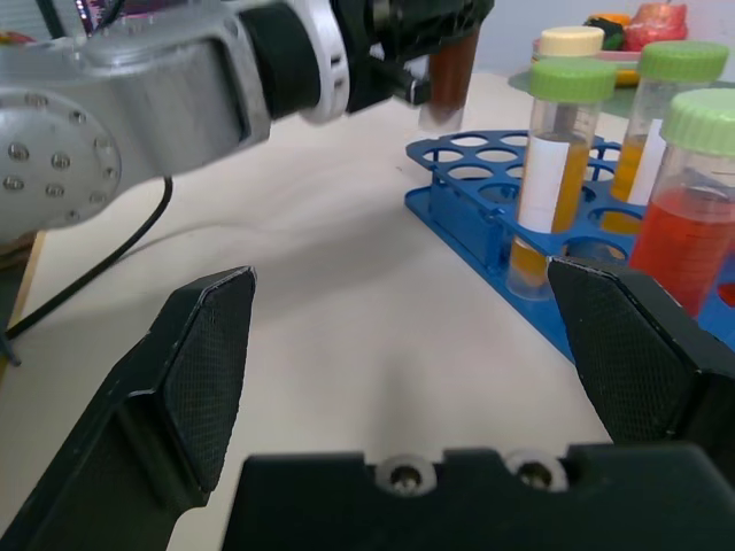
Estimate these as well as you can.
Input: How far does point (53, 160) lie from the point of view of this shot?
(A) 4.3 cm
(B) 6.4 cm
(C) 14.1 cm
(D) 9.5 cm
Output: C
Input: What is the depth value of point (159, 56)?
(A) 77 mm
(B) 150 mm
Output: B
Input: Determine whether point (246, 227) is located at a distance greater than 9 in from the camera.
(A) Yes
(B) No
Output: A
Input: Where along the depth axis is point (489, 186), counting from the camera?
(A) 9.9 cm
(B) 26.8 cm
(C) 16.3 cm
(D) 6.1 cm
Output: B
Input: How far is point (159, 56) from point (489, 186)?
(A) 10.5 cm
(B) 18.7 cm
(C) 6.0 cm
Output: B
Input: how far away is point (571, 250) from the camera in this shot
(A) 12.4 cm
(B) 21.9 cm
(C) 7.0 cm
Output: B
